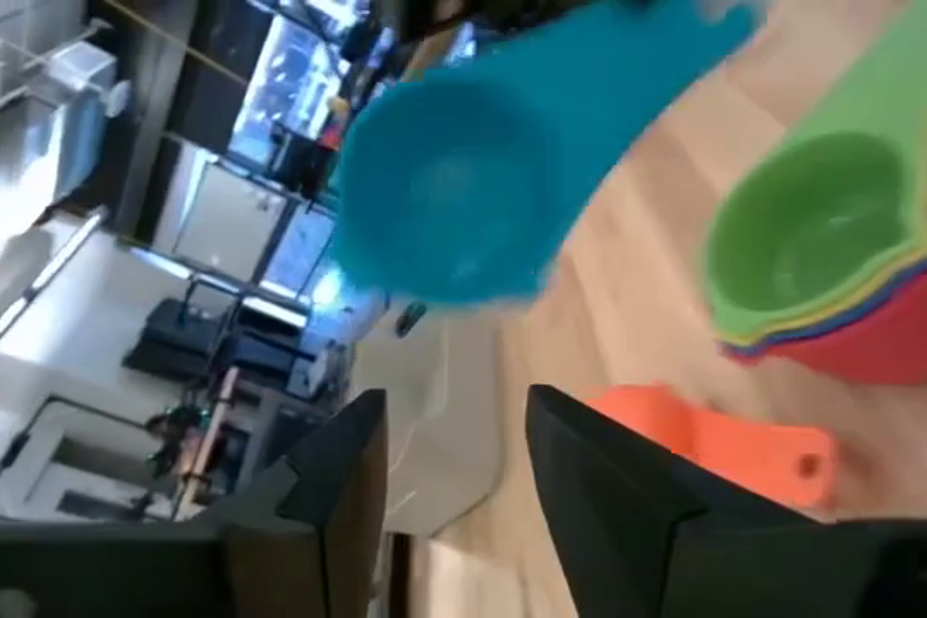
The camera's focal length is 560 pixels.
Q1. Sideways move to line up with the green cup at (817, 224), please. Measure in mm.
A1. Right 148 mm.

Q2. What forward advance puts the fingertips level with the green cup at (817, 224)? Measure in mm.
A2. 113 mm.

